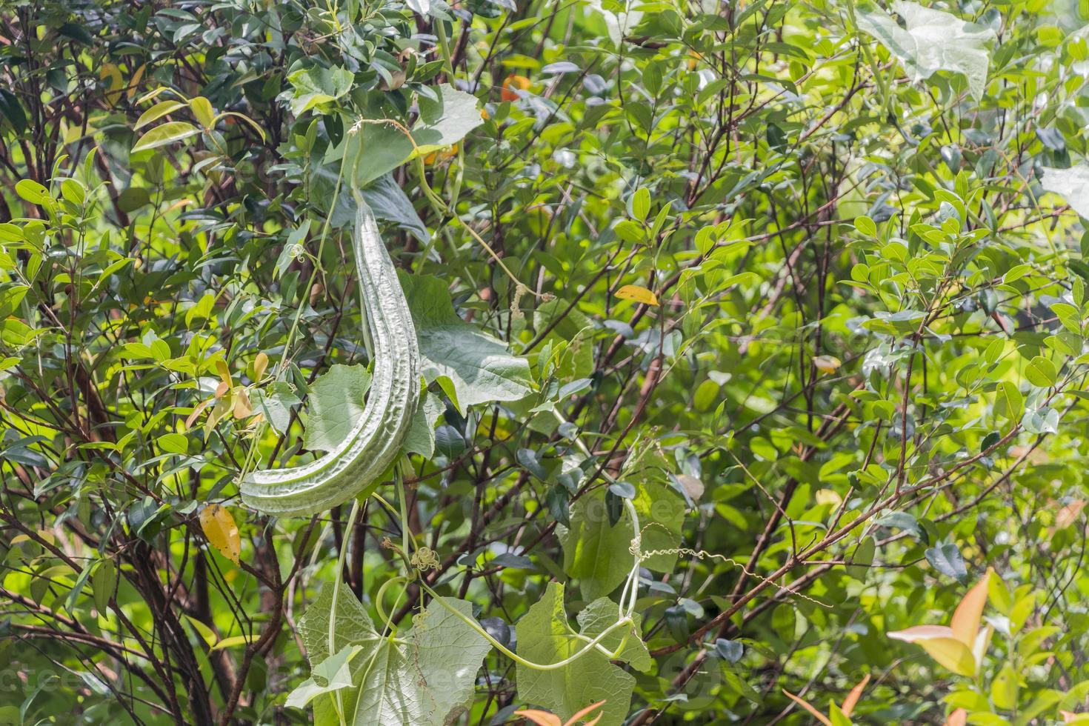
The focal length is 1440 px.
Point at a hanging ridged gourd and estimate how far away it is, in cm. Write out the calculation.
Pixel: (379, 404)
Edge pixels: (316, 513), (373, 215)
Apparent size = √((373 − 316)² + (513 − 215)²) = 303 px
Real size ≈ 28.0 cm
Depth = focal length × real size ÷ apparent size = 1440 × 28.0 ÷ 303 = 133.1 cm
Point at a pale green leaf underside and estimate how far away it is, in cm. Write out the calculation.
Pixel: (461, 347)
Edge pixels: (401, 275), (511, 399)
Apparent size = √((511 − 401)² + (399 − 275)²) = 166 px
Real size ≈ 17.2 cm
Depth = focal length × real size ÷ apparent size = 1440 × 17.2 ÷ 166 = 149.2 cm
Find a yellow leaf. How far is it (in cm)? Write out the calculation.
Pixel: (941, 647)
Edge pixels: (890, 633), (975, 666)
Apparent size = √((975 − 890)² + (666 − 633)²) = 91 px
Real size ≈ 6.7 cm
Depth = focal length × real size ÷ apparent size = 1440 × 6.7 ÷ 91 = 106.0 cm
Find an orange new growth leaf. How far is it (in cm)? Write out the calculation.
Pixel: (955, 635)
Edge pixels: (930, 656), (990, 578)
Apparent size = √((990 − 930)² + (656 − 578)²) = 98 px
Real size ≈ 7.3 cm
Depth = focal length × real size ÷ apparent size = 1440 × 7.3 ÷ 98 = 107.3 cm
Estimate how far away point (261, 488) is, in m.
1.340
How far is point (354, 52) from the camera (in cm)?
140.7
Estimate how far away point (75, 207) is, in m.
1.519
